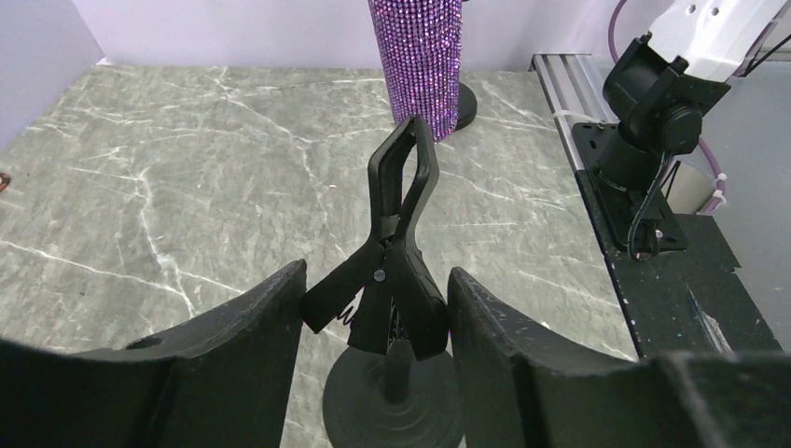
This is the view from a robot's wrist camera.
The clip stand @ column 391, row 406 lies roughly 18 cm from the fingertips.
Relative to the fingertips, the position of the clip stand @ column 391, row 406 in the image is lower.
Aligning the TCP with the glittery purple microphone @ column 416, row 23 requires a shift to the right.
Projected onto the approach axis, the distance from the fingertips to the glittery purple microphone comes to 9 cm.
